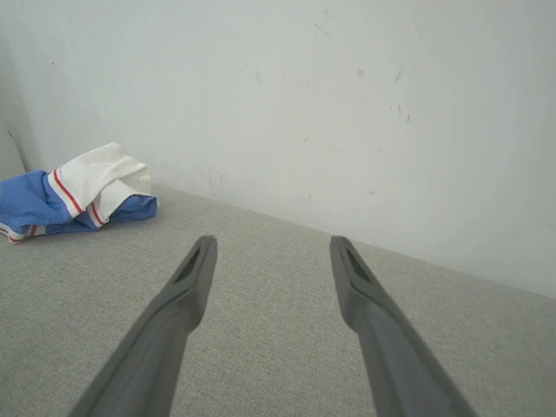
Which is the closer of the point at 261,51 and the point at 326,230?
the point at 261,51

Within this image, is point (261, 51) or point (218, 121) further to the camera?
point (218, 121)

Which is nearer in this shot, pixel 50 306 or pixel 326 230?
pixel 50 306

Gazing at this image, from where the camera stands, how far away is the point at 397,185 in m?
0.566

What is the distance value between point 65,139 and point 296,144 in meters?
0.794

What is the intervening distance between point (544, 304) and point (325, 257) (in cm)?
31.6

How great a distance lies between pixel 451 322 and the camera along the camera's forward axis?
330 mm

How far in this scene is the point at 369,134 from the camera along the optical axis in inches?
21.57

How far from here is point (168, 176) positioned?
2.608 ft

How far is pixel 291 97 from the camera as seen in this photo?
576 mm

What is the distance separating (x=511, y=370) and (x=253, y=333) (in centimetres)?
26.4

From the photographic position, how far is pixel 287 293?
1.090 ft

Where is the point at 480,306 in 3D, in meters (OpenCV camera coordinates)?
(0.265, 0.128, 0.371)

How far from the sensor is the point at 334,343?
28.0cm

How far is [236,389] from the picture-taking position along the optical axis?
231 mm

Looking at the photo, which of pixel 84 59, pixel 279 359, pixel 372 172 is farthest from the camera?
pixel 84 59

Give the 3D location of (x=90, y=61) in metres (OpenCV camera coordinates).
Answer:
(-0.498, -0.392, 0.738)

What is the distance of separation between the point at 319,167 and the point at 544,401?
1.566 ft

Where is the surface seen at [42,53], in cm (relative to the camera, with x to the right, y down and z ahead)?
(-68.5, -45.1, 79.3)

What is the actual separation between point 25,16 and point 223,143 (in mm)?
712

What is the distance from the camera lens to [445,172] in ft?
1.719

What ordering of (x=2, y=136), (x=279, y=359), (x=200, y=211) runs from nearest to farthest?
(x=279, y=359), (x=200, y=211), (x=2, y=136)

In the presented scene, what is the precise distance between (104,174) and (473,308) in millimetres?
535
